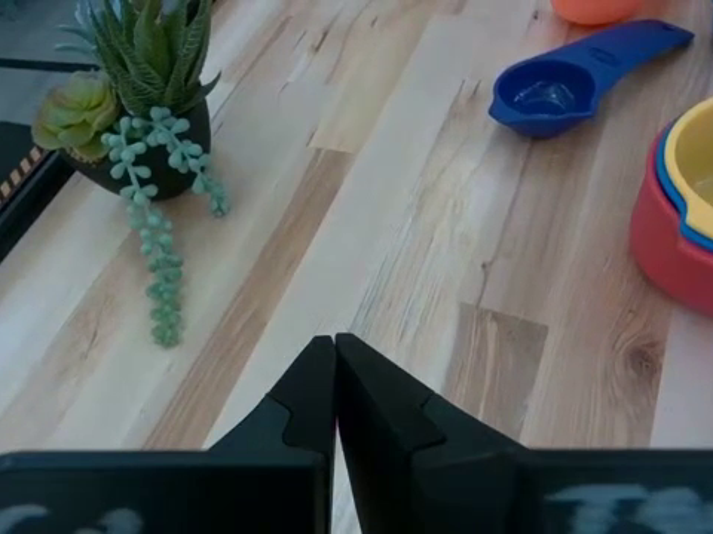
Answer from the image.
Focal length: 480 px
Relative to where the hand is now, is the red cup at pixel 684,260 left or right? Right
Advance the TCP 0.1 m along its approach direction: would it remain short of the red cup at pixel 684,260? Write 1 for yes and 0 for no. 0
